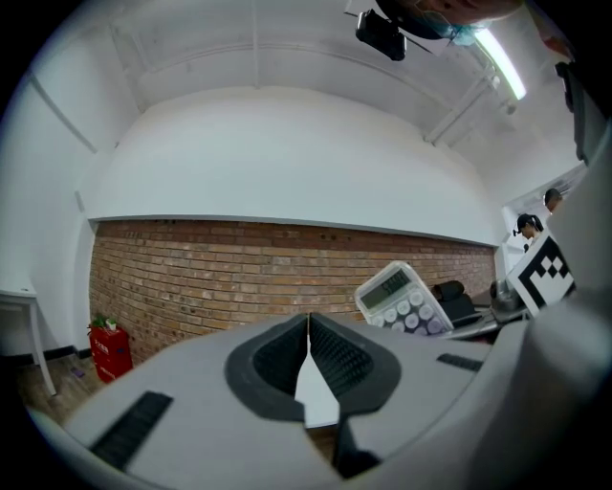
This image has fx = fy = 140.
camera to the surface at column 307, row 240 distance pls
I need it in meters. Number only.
0.916
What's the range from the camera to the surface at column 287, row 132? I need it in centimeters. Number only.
93.0
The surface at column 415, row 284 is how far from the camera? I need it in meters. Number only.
0.151
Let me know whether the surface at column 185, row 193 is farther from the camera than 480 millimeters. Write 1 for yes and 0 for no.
1
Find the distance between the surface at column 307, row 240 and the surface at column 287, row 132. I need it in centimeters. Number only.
83.8
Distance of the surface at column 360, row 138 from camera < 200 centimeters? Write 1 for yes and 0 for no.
1
